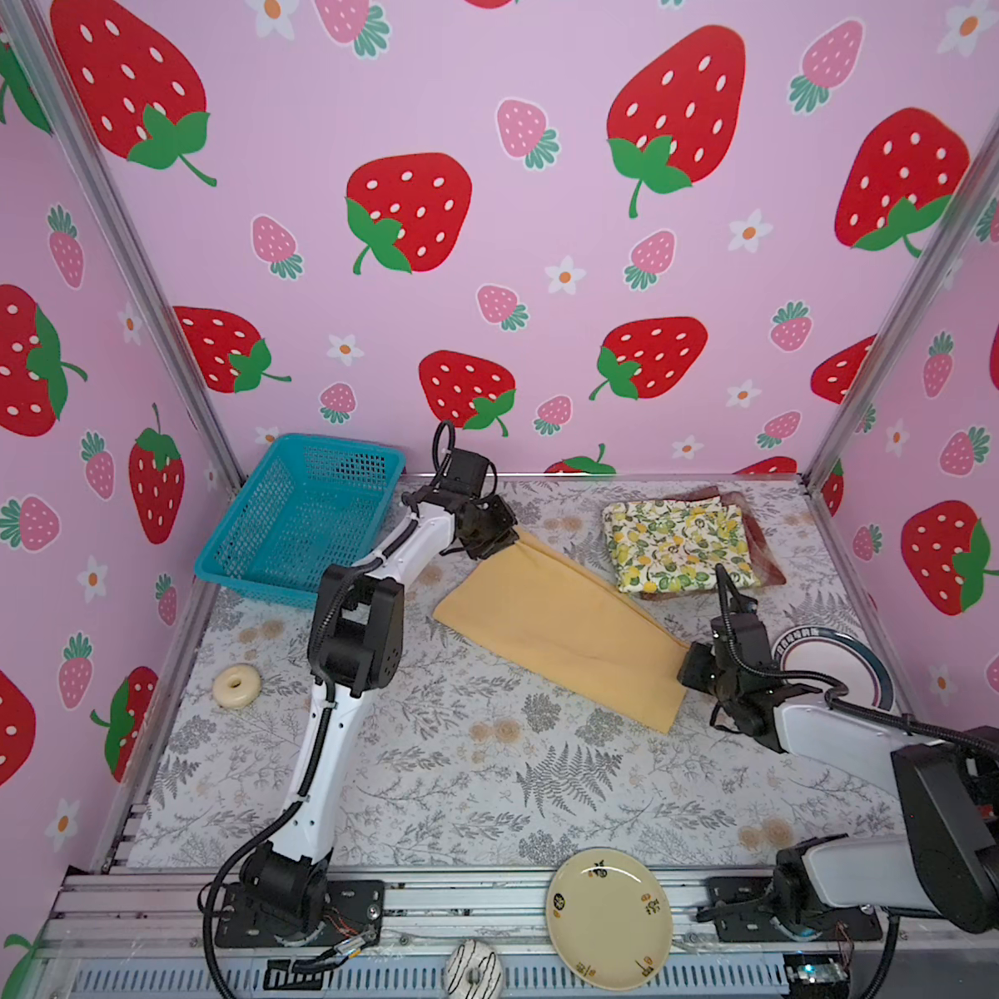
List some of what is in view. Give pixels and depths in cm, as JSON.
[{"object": "red plaid skirt", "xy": [767, 570], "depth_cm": 107.4}, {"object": "cream plate", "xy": [609, 916], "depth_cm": 75.0}, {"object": "aluminium frame rail", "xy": [106, 932], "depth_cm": 75.0}]
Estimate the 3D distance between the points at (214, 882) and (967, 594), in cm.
106.6
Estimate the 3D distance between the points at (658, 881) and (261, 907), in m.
0.483
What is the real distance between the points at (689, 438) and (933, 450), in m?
0.405
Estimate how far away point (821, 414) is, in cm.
116.4
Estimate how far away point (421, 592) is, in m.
1.073
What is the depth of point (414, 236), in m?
0.911
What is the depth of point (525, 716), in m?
0.924
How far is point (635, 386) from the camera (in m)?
1.120
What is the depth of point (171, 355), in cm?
101.6
